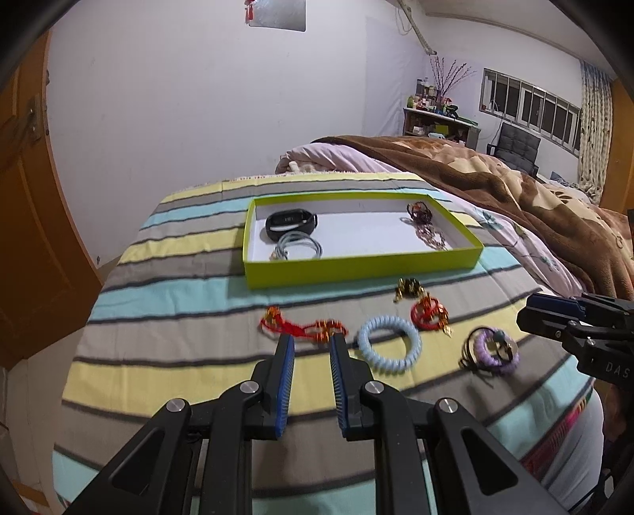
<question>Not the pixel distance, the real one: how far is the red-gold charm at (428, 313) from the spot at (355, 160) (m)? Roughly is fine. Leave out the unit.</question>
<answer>0.58</answer>
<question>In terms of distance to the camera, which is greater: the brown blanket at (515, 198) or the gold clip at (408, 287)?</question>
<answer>brown blanket</answer>
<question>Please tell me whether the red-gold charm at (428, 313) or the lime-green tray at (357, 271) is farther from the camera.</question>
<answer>lime-green tray</answer>
